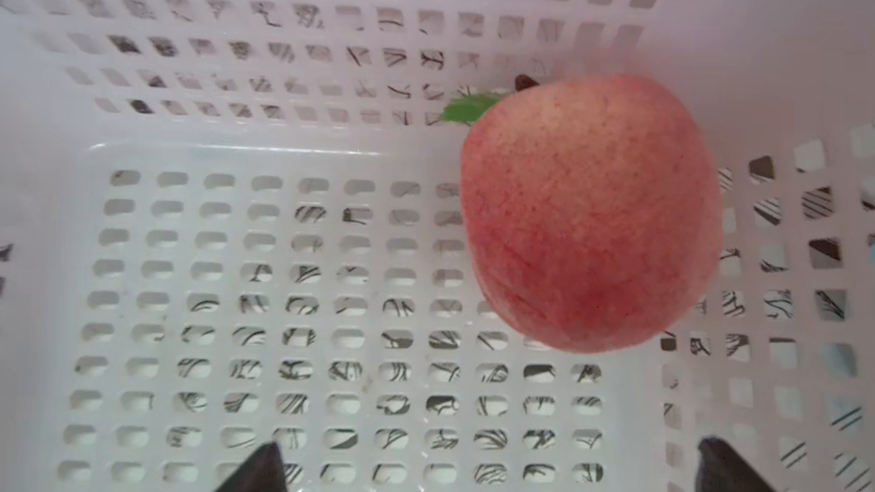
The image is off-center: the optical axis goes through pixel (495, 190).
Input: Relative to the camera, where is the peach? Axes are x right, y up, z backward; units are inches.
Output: (0.9, -0.1, -4.4)
